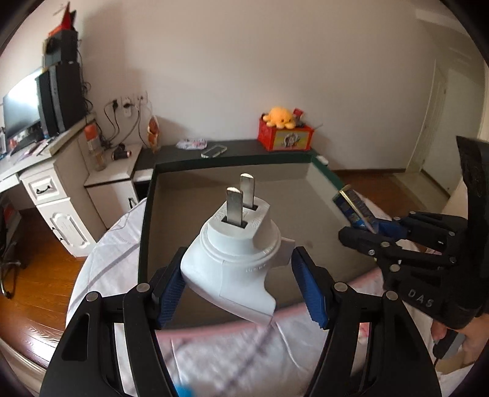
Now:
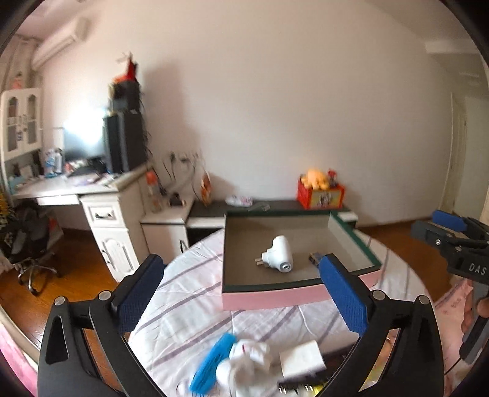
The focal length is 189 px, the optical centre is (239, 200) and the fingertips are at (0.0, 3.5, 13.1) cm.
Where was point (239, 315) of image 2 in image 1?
[184, 350]
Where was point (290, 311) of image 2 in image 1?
[264, 336]
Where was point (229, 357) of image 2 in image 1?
out of view
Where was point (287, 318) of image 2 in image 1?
[261, 348]
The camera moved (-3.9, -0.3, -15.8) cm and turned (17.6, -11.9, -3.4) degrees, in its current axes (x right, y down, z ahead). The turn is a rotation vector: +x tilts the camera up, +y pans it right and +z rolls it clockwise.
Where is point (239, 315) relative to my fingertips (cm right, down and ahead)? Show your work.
Same point in image 1: (184, 350)
Lens distortion: too large to triangulate
Depth ≈ 24.8 cm
Right of the camera ≈ -0.1 cm
Down from the camera ≈ 17.5 cm
Offset = (right, down, depth) - fingertips = (-0.1, 17.5, 24.8) - (0.0, 3.5, 13.1) = (-0.1, 14.0, 11.7) cm
Between the fingers? no
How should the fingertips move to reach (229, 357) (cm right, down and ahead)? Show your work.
Same point in image 1: out of view, so can't triangulate
Depth ≈ 17.1 cm
Right of the camera ≈ -1.3 cm
Down from the camera ≈ 19.3 cm
Offset = (right, down, depth) - fingertips = (-1.3, 19.3, 17.1) - (0.0, 3.5, 13.1) = (-1.3, 15.8, 4.0) cm
Between the fingers? no
